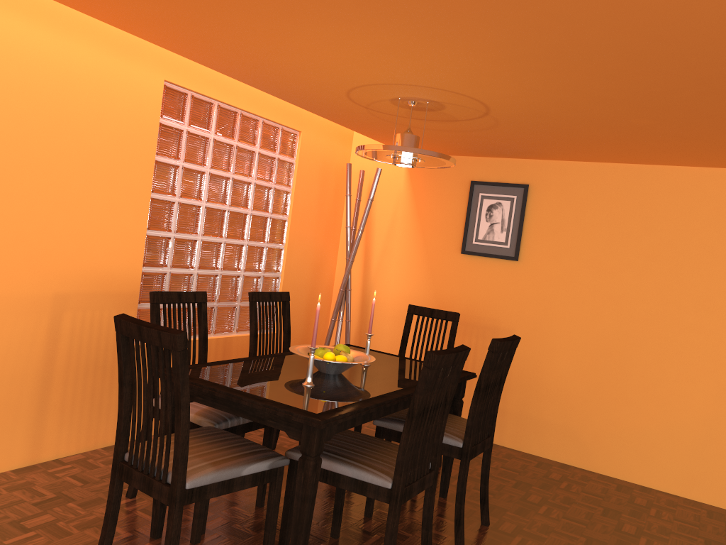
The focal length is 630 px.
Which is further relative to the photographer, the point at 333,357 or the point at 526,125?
the point at 526,125

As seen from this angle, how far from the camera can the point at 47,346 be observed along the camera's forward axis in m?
2.59

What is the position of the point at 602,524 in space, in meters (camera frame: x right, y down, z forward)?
(1.06, 1.11, 2.78)

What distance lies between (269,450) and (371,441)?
0.38 metres

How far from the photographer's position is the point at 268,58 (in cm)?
232

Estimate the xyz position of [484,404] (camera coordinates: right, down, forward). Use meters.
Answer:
(0.47, 0.51, 2.44)

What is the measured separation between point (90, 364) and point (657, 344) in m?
2.84

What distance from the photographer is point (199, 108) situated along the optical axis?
3.13 m

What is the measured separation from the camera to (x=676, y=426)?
3.30 metres

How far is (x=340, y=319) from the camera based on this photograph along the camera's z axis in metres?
4.01

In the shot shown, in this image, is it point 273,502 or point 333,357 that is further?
point 333,357

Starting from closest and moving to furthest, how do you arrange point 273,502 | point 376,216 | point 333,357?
point 273,502
point 333,357
point 376,216

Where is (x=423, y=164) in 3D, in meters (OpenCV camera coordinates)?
(0.27, -0.48, 2.79)

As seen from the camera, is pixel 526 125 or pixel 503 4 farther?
pixel 526 125

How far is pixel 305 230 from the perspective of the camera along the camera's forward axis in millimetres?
4017

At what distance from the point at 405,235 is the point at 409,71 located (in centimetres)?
195

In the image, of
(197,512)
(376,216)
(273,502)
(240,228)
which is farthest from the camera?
(376,216)

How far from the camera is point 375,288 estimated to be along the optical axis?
4.23m

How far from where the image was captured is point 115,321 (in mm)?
1743

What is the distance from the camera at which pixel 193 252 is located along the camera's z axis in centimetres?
323

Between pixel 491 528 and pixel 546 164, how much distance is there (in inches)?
81.8

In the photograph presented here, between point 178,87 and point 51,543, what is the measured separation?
79.5 inches

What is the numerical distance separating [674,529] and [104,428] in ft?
8.61
